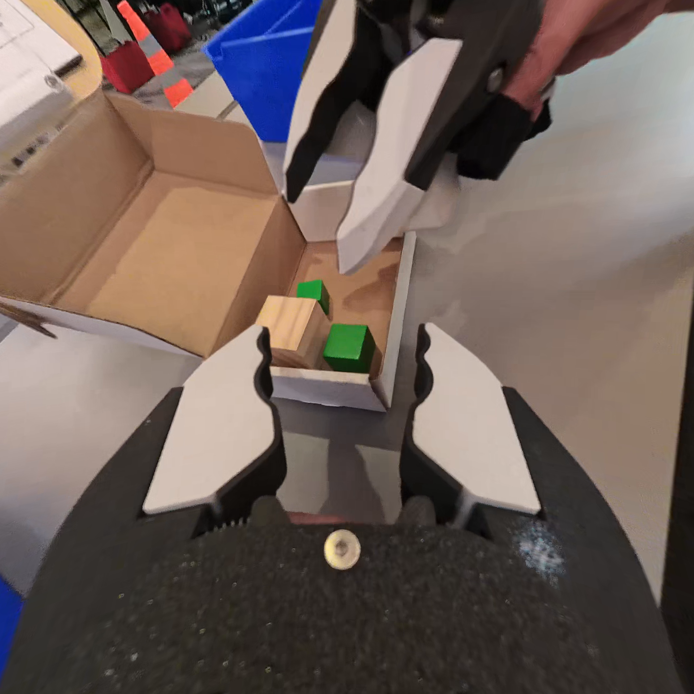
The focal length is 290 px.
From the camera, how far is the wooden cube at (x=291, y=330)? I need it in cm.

18 centimeters

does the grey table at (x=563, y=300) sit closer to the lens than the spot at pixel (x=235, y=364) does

no

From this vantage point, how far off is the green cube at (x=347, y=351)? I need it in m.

0.18 meters

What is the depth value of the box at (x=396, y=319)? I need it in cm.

19 centimeters

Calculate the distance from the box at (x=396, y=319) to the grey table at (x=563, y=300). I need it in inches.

4 inches

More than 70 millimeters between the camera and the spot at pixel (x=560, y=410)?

yes

